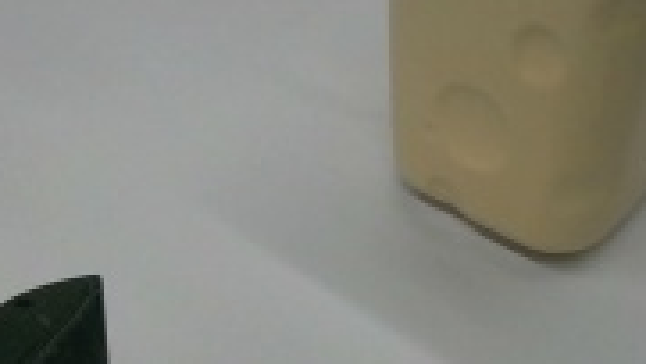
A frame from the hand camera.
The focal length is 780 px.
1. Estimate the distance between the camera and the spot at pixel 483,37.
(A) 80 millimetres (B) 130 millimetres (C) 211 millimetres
C
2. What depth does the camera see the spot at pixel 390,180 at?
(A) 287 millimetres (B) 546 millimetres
A
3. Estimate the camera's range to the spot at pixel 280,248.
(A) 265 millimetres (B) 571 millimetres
A
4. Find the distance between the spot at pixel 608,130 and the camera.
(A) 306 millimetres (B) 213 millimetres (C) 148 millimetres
B
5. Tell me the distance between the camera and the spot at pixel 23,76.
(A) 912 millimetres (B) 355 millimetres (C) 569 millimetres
B
